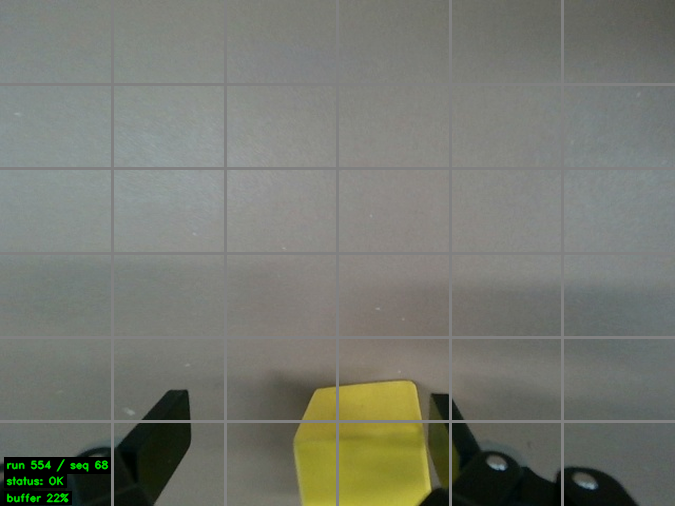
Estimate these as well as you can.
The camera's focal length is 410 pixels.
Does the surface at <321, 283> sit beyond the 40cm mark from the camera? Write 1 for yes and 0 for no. 0
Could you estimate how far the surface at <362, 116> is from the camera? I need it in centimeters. 18.7
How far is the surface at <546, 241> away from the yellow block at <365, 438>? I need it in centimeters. 11.6
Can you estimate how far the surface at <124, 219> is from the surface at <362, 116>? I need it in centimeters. 12.8
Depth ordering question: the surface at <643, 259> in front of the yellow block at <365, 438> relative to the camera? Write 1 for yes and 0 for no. 0
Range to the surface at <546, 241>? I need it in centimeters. 18.2
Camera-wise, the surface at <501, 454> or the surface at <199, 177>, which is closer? surface at <501, 454>
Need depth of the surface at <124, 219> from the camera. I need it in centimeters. 20.5
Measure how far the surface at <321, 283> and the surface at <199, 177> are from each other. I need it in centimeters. 7.8
